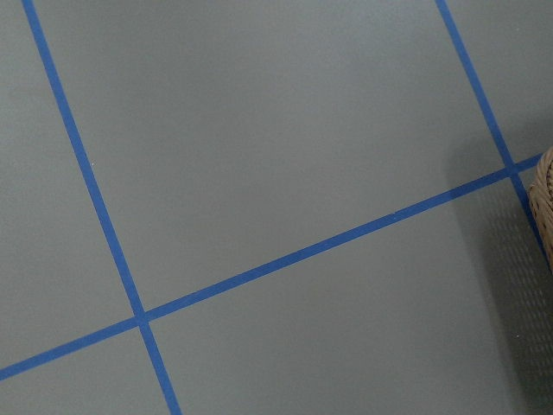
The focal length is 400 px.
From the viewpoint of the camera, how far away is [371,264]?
0.404m

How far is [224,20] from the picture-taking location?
414 mm

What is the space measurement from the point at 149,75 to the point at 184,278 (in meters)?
0.209

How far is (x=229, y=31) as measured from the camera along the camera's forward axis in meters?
0.413

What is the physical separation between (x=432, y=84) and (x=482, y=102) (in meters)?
0.056

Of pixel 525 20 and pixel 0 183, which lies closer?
pixel 0 183

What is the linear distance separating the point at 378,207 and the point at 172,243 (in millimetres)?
210

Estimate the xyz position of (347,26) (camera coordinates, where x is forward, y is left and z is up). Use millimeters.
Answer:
(418, -74, 191)

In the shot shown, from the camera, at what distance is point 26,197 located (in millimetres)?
396

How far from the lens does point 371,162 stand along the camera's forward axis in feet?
1.345

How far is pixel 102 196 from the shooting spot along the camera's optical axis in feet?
1.309

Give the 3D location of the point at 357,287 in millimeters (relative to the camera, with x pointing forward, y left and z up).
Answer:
(402, -81, -78)

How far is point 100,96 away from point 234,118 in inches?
5.39

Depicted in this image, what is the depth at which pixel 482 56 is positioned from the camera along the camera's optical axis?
421mm

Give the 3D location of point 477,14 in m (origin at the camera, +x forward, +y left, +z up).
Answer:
(0.424, -0.213, 0.207)

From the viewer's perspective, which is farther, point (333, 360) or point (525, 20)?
point (525, 20)

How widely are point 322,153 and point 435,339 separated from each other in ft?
0.715

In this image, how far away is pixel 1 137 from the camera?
1.309 ft

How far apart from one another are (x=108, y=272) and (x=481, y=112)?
1.355 ft

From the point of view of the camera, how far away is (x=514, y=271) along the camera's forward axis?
1.334 feet
